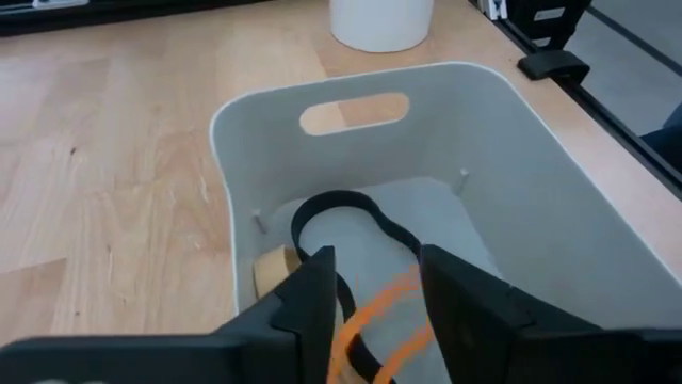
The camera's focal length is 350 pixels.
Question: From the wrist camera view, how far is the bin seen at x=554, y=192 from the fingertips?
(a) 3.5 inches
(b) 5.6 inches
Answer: a

